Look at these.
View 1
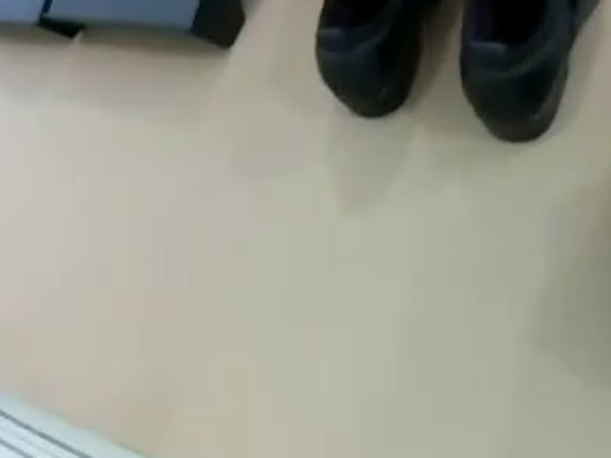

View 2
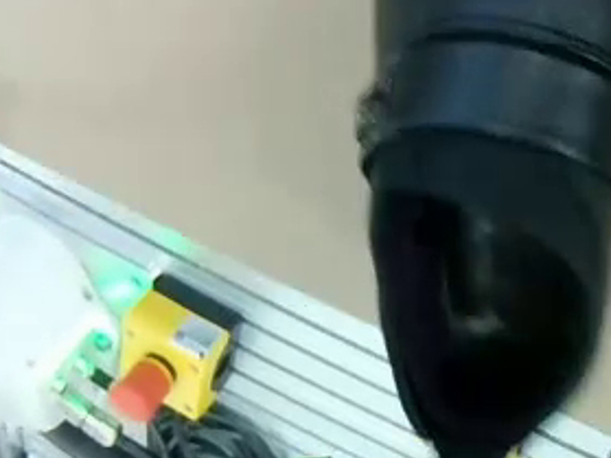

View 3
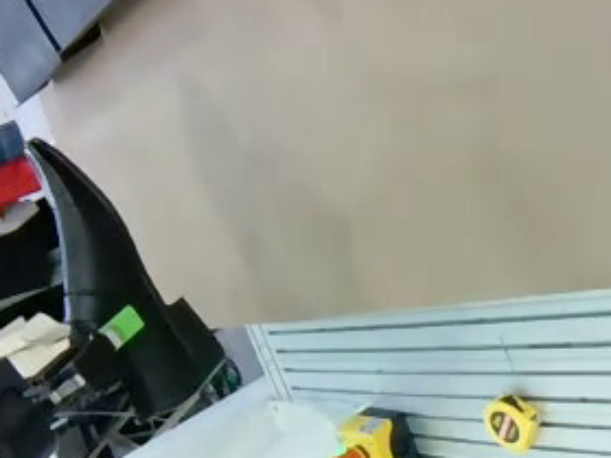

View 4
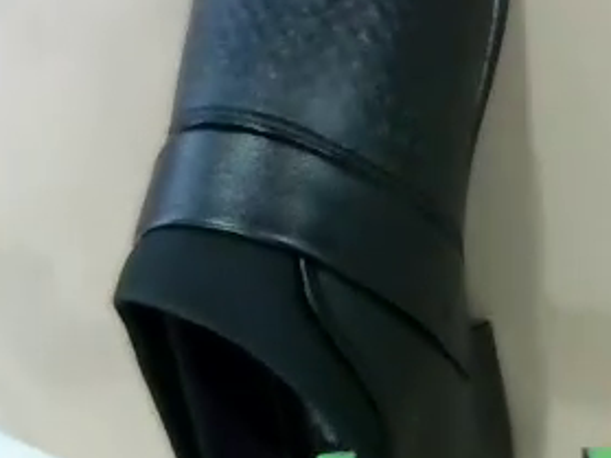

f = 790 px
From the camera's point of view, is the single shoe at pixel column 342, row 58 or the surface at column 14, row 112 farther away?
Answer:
surface at column 14, row 112
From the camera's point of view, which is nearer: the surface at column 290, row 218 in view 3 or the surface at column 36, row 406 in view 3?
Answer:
surface at column 36, row 406 in view 3
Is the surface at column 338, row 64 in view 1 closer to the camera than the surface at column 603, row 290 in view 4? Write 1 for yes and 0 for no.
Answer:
0
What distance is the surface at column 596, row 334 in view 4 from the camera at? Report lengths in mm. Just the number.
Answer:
209
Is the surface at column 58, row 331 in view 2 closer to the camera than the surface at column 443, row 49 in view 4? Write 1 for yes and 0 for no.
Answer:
0
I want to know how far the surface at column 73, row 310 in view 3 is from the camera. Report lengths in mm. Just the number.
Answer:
689
